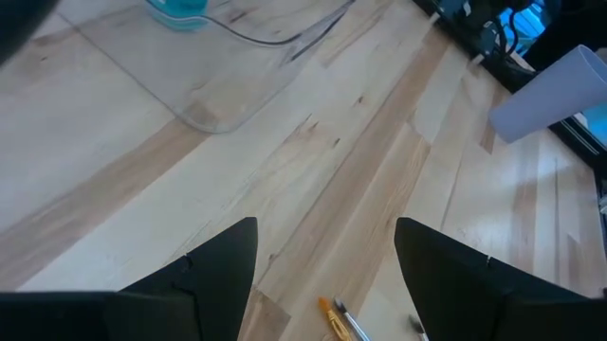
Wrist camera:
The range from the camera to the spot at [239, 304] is 0.084m.
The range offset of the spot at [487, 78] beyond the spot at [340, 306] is 0.316m.
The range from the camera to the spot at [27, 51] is 0.210m.
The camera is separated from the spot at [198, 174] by 0.226m.
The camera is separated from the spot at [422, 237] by 0.089m.
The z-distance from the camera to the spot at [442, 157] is 0.372m.
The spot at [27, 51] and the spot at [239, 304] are 0.246m apart.
